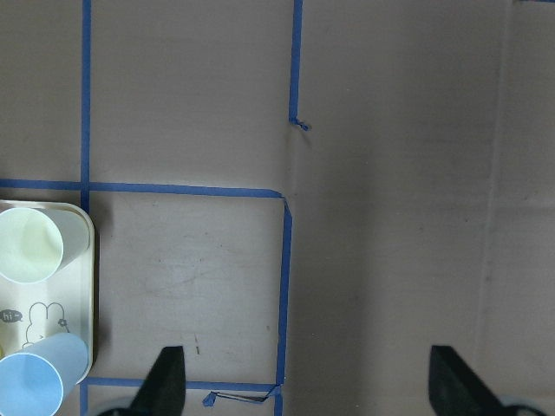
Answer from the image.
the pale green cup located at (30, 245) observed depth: 0.456 m.
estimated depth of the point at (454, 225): 0.480 m.
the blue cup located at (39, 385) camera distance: 0.459 m.
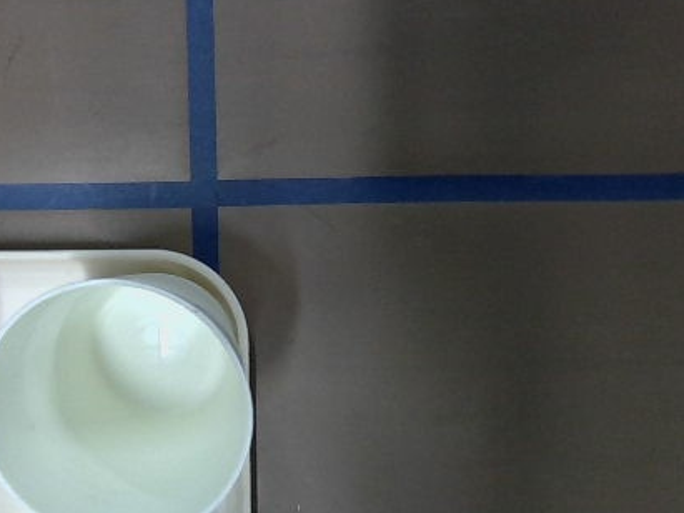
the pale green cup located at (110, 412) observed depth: 0.287 m.
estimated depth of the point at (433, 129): 0.291 m.
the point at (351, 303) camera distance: 0.297 m.
